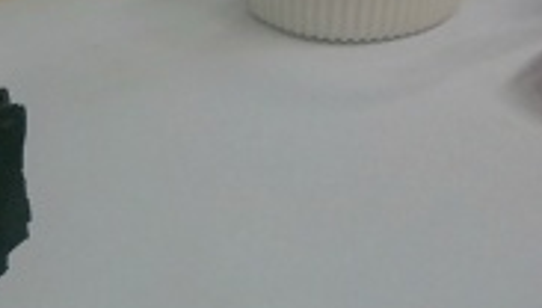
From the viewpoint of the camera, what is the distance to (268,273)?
0.735ft

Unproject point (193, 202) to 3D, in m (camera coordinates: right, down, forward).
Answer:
(-0.030, 0.019, 0.255)

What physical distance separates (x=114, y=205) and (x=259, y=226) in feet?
0.19

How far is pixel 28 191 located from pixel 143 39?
0.14 metres

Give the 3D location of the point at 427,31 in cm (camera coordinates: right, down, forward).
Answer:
(9.8, -7.7, 39.4)

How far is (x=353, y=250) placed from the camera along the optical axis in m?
0.23

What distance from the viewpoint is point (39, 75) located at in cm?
33.7

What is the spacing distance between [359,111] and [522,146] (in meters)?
0.08

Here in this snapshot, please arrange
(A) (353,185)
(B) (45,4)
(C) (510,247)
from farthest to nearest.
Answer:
(B) (45,4) → (A) (353,185) → (C) (510,247)

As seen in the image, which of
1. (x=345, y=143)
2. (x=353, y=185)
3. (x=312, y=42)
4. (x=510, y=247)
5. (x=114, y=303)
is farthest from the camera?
(x=312, y=42)

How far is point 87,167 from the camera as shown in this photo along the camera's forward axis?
271mm

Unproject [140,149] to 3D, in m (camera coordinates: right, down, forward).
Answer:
(-0.057, -0.002, 0.283)

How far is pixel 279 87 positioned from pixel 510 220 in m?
0.13

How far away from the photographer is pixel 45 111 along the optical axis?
308 millimetres

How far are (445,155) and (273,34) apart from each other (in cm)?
14.5

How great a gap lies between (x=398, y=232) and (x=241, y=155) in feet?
0.25

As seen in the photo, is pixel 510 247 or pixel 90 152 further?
pixel 90 152

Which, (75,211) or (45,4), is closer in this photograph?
(75,211)

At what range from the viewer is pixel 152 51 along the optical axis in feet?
1.19

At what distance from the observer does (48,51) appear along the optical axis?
361 mm

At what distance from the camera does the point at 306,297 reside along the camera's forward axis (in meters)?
0.22

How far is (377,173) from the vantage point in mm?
273

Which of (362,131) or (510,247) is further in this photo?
(362,131)
